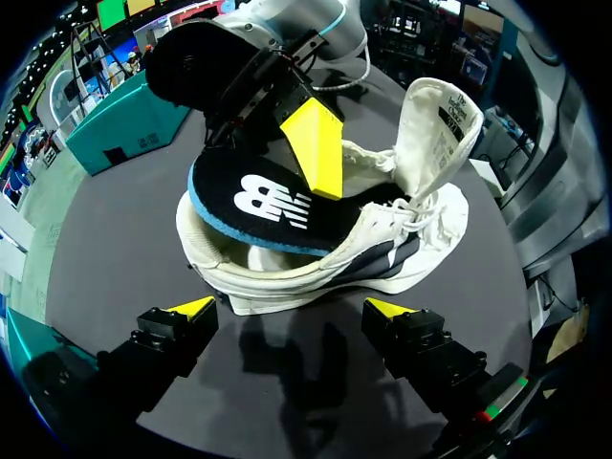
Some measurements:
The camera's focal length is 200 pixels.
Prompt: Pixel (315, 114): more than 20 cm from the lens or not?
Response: no

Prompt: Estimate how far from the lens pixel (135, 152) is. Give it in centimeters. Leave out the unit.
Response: 30.0

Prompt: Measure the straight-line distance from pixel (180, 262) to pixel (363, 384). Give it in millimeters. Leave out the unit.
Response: 233

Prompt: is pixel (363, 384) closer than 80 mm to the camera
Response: no

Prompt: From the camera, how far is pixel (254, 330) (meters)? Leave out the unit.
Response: 0.170

